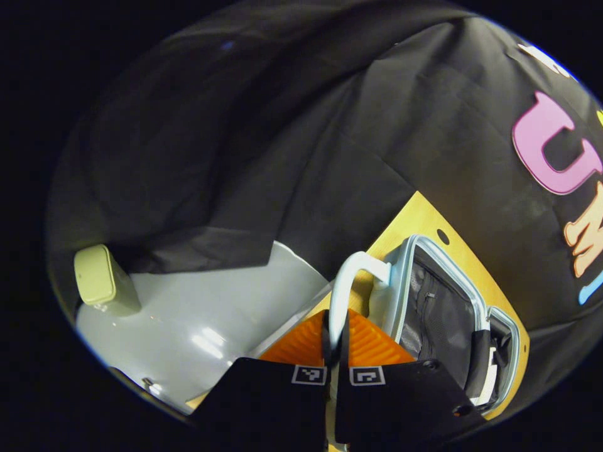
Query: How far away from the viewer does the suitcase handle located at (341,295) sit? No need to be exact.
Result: approximately 5 inches
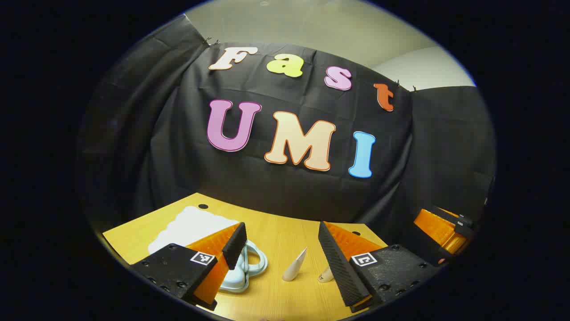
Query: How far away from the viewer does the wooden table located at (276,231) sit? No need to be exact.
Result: approximately 23 inches
